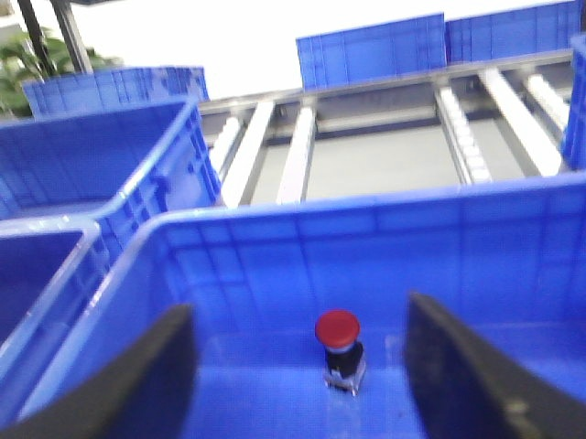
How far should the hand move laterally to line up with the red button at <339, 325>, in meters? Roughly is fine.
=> 0.04 m right
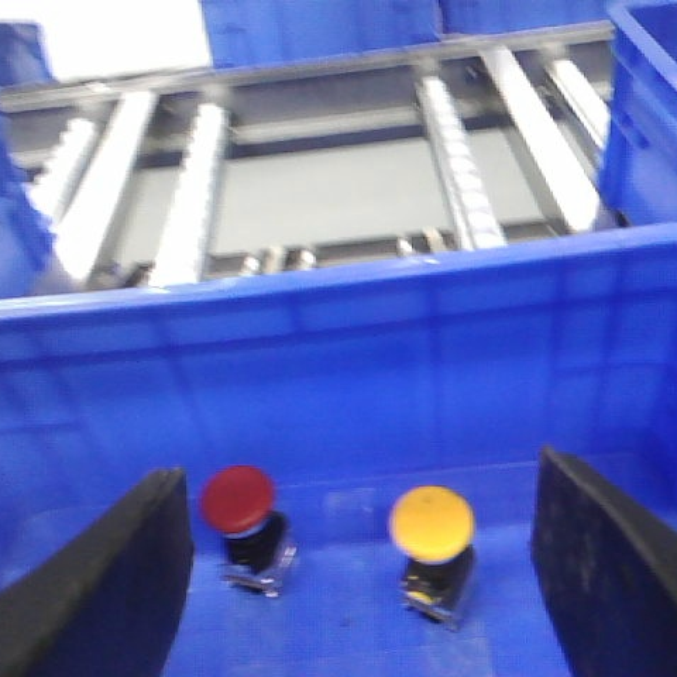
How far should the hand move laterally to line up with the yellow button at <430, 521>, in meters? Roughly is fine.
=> 0.04 m right
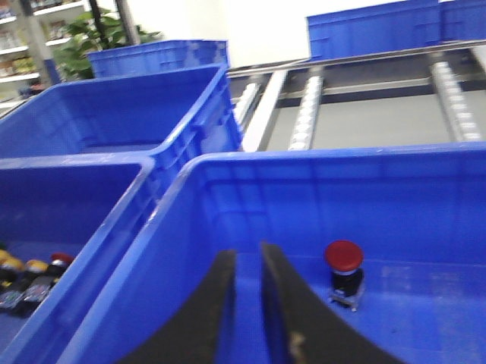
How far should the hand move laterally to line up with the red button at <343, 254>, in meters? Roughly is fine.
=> 0.10 m right
